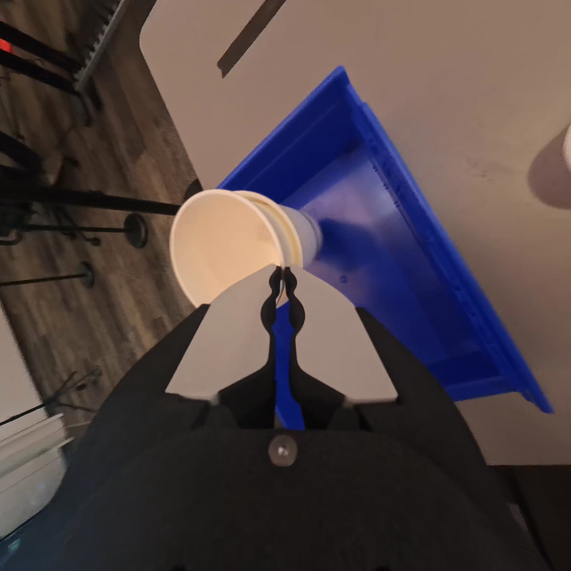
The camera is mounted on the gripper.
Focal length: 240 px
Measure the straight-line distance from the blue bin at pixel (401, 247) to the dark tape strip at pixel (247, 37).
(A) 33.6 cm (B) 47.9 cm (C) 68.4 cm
(A) 33.6 cm
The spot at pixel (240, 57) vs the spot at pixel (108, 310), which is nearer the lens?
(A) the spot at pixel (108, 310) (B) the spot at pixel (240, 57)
(B) the spot at pixel (240, 57)
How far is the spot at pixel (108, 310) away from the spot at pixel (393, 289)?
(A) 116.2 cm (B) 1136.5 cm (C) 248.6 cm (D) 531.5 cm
(C) 248.6 cm
